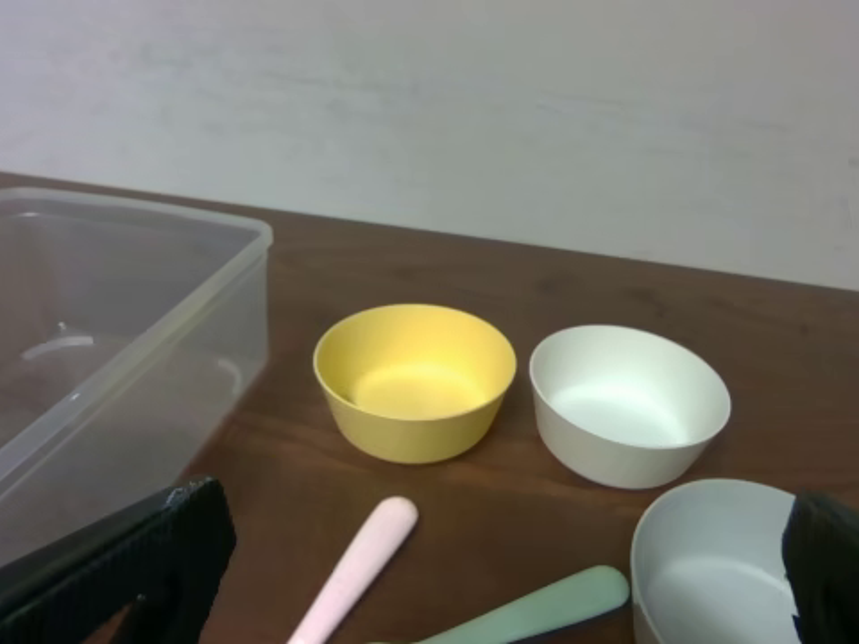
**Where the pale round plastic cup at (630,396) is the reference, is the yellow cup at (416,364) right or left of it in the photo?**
Left.

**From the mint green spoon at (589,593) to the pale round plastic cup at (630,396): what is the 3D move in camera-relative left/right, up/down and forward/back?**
Right 45 millimetres, then up 75 millimetres, then forward 117 millimetres.

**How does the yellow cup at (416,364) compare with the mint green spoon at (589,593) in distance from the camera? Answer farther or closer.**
Farther.

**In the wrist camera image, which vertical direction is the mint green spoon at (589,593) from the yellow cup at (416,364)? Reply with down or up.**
Down.

